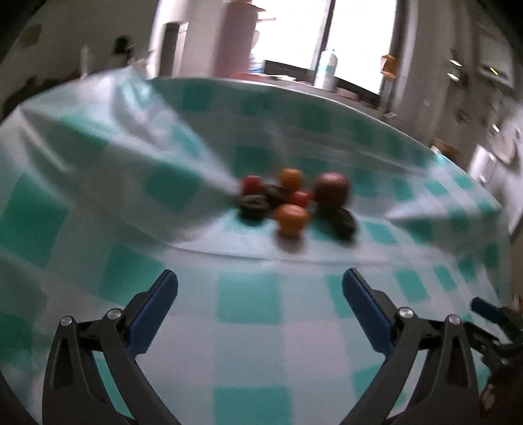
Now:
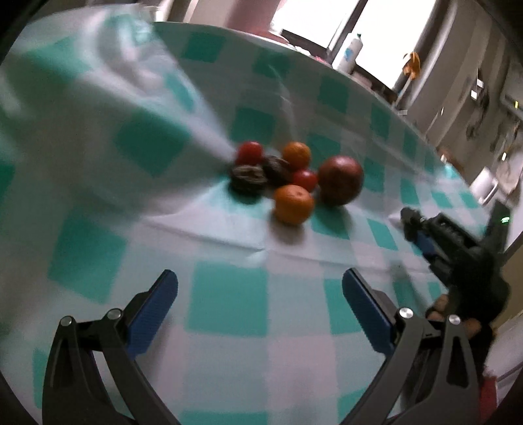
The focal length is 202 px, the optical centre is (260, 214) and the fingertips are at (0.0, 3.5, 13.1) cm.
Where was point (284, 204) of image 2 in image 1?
[283, 221]
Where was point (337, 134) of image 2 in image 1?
[324, 153]
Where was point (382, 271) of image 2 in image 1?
[384, 264]
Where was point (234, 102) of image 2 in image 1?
[231, 143]
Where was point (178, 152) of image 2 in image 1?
[194, 192]
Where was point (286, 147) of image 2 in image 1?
[280, 174]
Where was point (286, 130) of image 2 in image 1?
[279, 159]
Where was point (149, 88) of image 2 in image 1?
[162, 143]
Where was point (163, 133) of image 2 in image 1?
[180, 180]
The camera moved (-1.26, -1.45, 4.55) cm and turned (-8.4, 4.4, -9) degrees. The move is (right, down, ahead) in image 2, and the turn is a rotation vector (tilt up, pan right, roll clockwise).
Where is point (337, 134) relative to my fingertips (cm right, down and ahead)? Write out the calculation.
In image 1: (324, 153)
Lens distortion: too large to triangulate
Estimated depth ≈ 28.9 cm
Right of the camera ≈ 12.4 cm
Down from the camera ≈ -13.0 cm
Offset = (right, down, depth) - fingertips = (12.4, -13.0, 28.9) - (0.0, 3.5, 13.1) = (12.4, -16.5, 15.8) cm
If I closed now, would that point be between the fingertips? no
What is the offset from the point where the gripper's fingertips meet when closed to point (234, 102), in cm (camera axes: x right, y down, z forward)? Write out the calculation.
In image 1: (231, 143)
Lens distortion: too large to triangulate
Estimated depth ≈ 24.4 cm
Right of the camera ≈ -3.5 cm
Down from the camera ≈ -15.5 cm
Offset = (right, down, depth) - fingertips = (-3.5, -15.5, 24.4) - (0.0, 3.5, 13.1) = (-3.5, -19.0, 11.3) cm
If I closed now, would that point be between the fingertips? no
